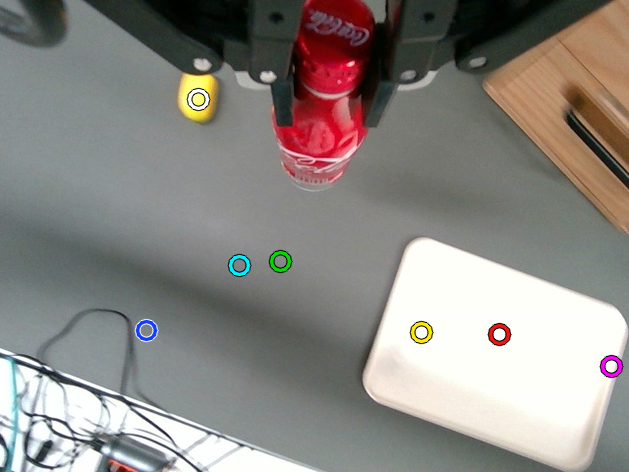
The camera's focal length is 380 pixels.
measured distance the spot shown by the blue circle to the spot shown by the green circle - 9.2 inches
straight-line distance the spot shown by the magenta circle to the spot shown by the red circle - 7.5 inches
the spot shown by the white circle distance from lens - 22.6 inches
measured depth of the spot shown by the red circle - 23.8 inches
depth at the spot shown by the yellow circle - 23.6 inches
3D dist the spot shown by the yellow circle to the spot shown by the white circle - 19.7 inches
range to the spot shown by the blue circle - 23.1 inches
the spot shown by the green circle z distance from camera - 23.7 inches
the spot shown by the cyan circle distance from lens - 23.6 inches
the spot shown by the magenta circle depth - 23.9 inches
